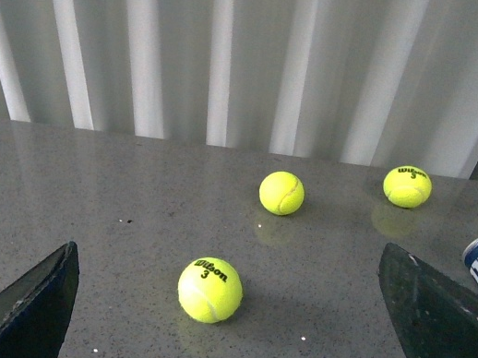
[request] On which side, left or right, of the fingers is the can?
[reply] Going by the photo, right.
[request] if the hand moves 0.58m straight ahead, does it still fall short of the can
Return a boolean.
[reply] false
